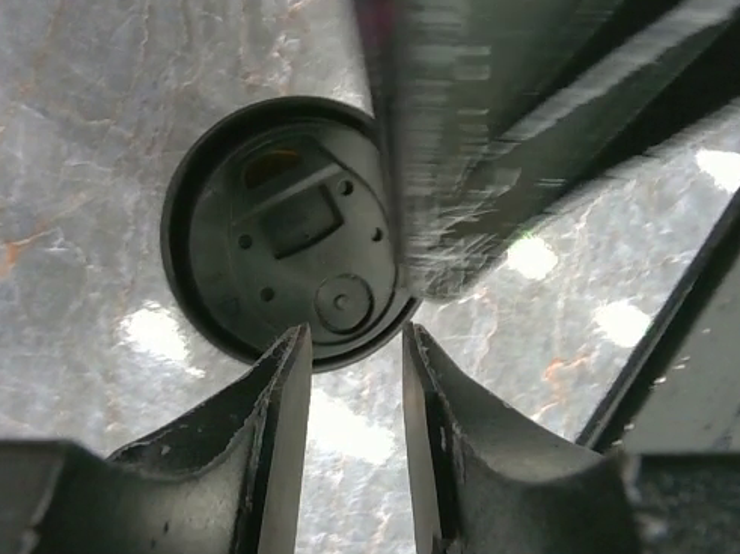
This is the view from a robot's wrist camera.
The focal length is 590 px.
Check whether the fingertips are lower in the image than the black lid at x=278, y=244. Yes.
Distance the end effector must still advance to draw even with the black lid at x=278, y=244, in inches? The black lid at x=278, y=244: 1.4 inches.
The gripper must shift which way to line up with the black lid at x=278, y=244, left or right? Left, judging by the image.
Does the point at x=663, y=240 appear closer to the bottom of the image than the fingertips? No.
